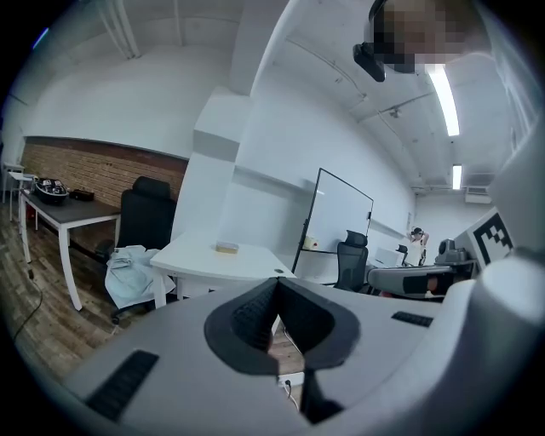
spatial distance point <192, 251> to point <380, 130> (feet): 10.7
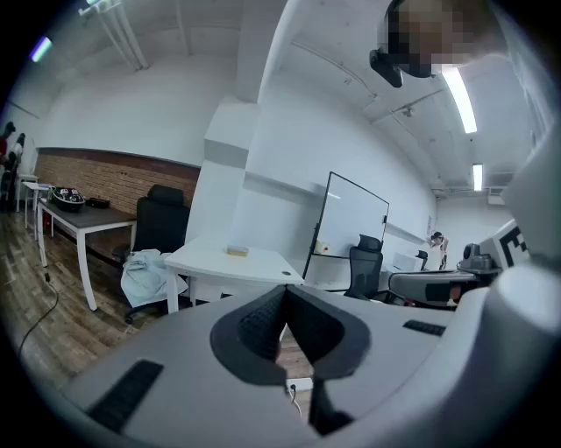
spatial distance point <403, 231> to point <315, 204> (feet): 7.2
